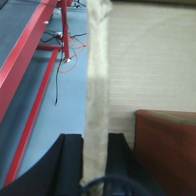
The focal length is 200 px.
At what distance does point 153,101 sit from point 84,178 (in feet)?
0.664

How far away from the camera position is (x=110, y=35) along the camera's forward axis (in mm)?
266

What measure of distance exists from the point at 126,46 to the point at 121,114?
0.292ft

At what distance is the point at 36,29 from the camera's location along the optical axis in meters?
0.895

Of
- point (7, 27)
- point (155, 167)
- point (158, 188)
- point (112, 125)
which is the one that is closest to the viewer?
point (158, 188)

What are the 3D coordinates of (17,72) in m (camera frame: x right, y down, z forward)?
(-0.307, -0.095, 0.753)

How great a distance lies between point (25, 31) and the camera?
82.9 centimetres

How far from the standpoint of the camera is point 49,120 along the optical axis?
3.793 ft

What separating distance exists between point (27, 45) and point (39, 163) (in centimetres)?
81.0

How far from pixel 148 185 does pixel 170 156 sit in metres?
0.120

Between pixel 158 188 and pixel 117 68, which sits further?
pixel 117 68

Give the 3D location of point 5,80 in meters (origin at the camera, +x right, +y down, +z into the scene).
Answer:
(-0.311, -0.058, 0.666)

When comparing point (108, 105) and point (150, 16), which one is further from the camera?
point (150, 16)

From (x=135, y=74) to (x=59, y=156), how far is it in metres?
0.196

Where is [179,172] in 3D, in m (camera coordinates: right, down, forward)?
(0.065, 0.059, 0.169)

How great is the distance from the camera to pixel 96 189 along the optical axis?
0.263ft

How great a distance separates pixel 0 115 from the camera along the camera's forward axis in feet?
2.210

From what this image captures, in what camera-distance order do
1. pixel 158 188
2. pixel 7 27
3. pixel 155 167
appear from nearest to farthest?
pixel 158 188 → pixel 155 167 → pixel 7 27

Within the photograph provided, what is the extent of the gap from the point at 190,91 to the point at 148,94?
0.058 metres

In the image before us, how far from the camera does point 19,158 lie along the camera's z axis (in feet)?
3.332

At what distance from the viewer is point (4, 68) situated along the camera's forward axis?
68.6 centimetres

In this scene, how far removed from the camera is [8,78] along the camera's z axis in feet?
2.254
